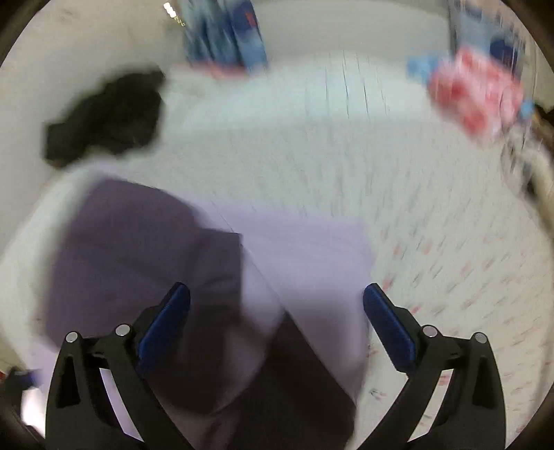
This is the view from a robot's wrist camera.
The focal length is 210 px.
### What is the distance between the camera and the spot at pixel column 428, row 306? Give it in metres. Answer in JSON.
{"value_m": 0.172}

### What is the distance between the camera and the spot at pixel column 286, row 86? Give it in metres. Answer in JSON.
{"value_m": 0.581}

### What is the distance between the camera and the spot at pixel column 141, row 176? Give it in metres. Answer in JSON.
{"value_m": 0.440}

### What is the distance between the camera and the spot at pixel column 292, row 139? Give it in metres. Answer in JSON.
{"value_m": 0.399}

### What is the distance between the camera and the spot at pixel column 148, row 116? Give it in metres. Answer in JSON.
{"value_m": 0.531}

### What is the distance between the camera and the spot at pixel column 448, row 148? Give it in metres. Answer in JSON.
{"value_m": 0.327}

